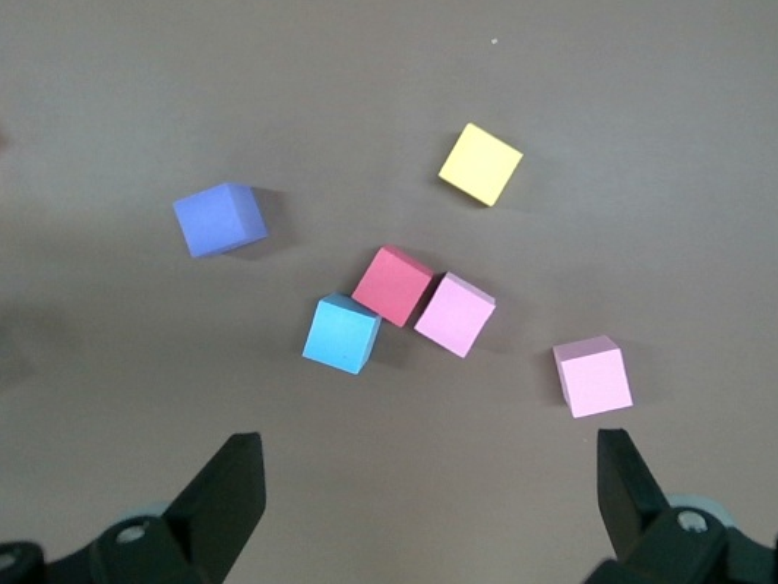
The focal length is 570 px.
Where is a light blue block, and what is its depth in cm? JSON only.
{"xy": [342, 331], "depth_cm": 57.2}
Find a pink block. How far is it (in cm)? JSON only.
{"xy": [593, 378], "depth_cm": 56.7}
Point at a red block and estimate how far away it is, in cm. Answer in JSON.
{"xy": [392, 287], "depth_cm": 57.1}
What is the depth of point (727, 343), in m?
0.62
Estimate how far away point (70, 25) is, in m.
0.62
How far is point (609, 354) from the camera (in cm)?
56.4
